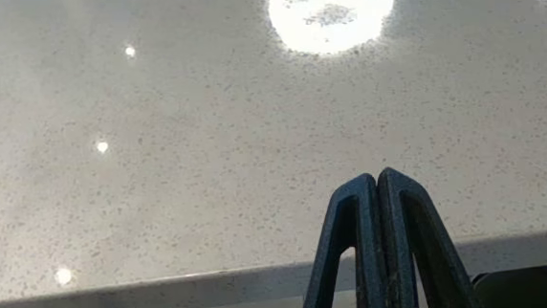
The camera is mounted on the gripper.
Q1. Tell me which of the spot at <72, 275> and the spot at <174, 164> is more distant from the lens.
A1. The spot at <174, 164> sits farther back.

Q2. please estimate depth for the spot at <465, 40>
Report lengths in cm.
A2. I'd say 53.3 centimetres.

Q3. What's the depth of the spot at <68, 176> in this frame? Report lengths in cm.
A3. The camera is 48.9 centimetres from the spot at <68, 176>.

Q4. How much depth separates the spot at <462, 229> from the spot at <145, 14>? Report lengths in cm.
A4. 26.9 centimetres more distance.

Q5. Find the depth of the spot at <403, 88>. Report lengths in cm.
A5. Around 50.0 centimetres.

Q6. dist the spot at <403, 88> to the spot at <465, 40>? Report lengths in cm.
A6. Around 8.3 centimetres, point to point.

